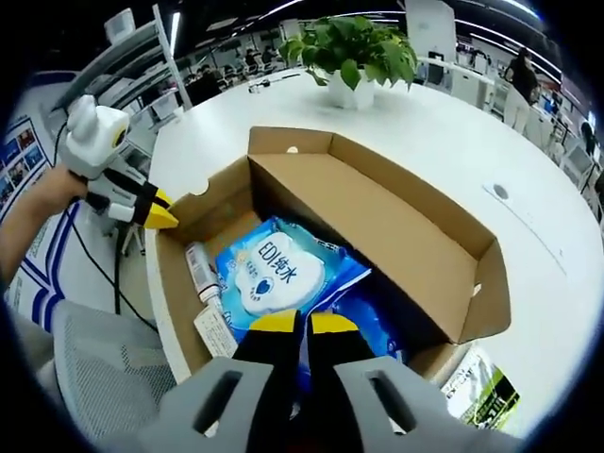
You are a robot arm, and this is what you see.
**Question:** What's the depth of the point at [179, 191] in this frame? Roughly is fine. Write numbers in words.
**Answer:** forty centimetres

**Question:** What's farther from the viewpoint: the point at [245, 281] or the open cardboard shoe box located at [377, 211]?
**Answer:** the open cardboard shoe box located at [377, 211]

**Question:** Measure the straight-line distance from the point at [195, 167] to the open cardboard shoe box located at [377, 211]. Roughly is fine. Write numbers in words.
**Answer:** forty-six centimetres

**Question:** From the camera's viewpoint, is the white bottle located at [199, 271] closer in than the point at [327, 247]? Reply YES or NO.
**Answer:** NO

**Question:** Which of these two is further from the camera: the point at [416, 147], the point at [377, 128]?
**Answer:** the point at [377, 128]

